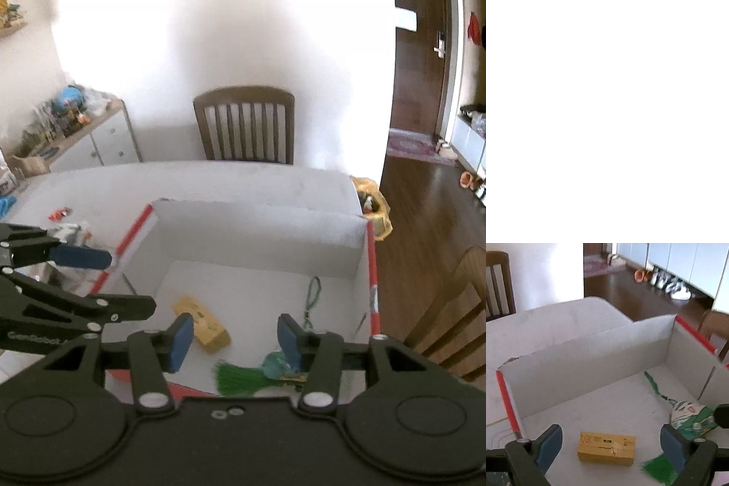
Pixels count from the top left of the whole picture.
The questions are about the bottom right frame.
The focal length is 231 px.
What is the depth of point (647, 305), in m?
2.021
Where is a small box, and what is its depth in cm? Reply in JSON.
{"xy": [606, 448], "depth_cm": 27.1}
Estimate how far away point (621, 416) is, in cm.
34.0
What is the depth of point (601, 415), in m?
0.340
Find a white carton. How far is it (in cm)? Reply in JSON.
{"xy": [589, 356], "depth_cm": 31.9}
